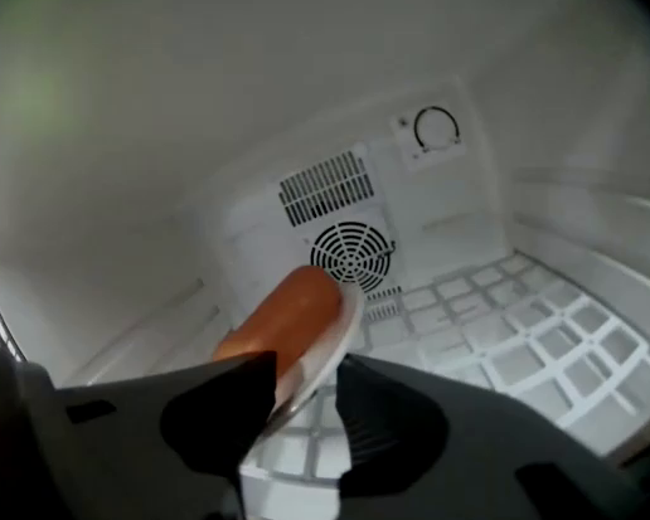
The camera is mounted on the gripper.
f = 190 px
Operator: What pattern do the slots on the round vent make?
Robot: concentric rings crossed by spokes
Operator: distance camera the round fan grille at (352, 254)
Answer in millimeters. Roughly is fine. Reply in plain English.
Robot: The round fan grille at (352, 254) has a depth from the camera of 214 mm.
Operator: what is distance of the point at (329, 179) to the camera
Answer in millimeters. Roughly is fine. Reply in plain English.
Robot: Along the camera's viewing axis, the point at (329, 179) is 195 mm out.
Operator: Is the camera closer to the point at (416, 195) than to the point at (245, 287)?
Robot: Yep.
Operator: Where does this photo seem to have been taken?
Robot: inside a fridge or freezer
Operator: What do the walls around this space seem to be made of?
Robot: They seem to be made of smooth white plastic.
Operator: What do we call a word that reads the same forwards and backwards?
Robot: A word that reads the same both ways is called a palindrome.
